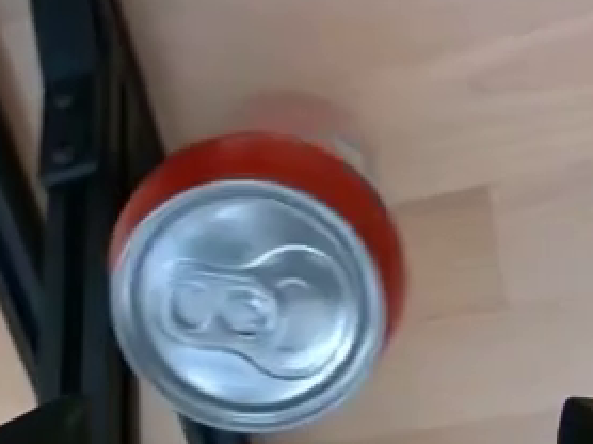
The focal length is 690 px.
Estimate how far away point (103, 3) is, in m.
0.22
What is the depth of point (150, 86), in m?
0.25
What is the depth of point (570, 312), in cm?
26.1
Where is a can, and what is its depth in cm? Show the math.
Pixel: (254, 246)
Edges: (251, 131), (263, 432)
Apparent span = sqrt((263 - 251)^2 + (432 - 131)^2) = 301 px
Actual span ≈ 6.1 cm
Depth = focal length * actual span / apparent span = 690 * 6.1 / 301 = 14.0 cm
